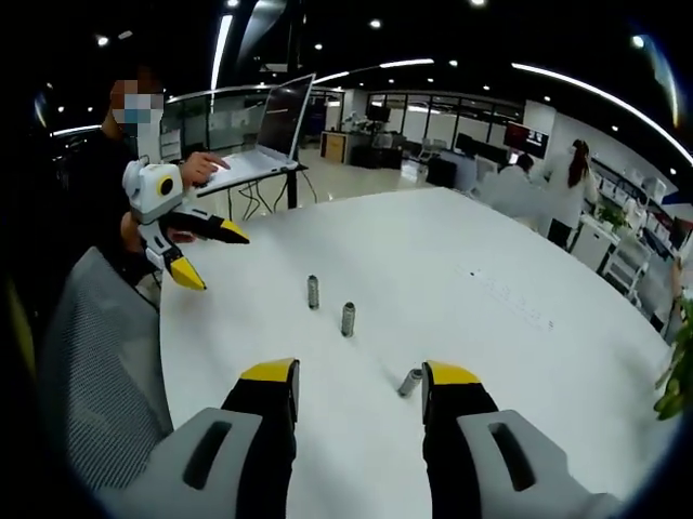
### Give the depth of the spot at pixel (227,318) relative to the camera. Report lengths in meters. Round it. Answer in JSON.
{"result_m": 0.3}

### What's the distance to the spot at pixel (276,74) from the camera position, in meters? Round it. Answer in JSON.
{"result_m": 4.3}

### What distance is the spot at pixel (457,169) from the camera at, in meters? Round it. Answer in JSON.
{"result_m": 4.1}

